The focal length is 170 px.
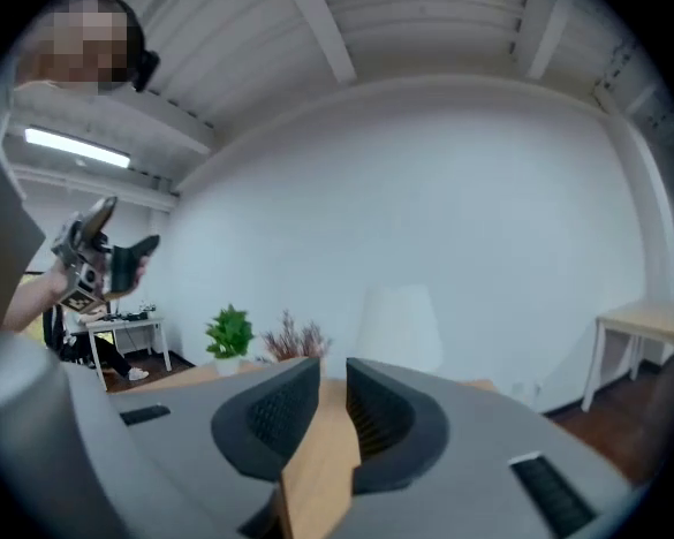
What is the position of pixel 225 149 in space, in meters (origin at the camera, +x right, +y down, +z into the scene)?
(-1.229, -1.357, 1.500)

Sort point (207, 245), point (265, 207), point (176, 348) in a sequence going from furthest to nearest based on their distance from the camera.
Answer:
point (176, 348)
point (207, 245)
point (265, 207)

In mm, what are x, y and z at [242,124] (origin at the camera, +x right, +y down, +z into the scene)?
(-989, -1560, 1396)

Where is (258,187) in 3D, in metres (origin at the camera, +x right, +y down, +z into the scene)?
(-0.722, -0.772, 1.443)

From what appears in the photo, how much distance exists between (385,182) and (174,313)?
3258mm

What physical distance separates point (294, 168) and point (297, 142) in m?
0.272

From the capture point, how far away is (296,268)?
126.6cm

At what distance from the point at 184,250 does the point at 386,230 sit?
256.5 centimetres

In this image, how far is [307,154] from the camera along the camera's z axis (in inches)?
49.71

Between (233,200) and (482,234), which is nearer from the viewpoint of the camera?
(482,234)

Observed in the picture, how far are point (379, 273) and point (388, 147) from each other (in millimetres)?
869

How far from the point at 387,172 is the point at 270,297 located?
127.9 centimetres

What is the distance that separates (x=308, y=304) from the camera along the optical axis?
3.998 feet

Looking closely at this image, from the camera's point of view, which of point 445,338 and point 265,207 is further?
point 265,207

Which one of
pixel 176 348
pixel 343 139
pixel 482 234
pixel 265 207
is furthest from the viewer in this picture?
pixel 176 348

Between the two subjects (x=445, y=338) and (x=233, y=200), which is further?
(x=233, y=200)

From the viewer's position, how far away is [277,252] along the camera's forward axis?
1.338 meters

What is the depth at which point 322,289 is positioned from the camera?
1.184 meters

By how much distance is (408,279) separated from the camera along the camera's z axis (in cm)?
99.3

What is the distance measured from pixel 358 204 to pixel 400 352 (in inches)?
39.29

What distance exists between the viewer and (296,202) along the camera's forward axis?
1.286 metres

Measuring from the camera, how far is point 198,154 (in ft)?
5.544

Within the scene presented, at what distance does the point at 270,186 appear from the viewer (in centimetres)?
139.2
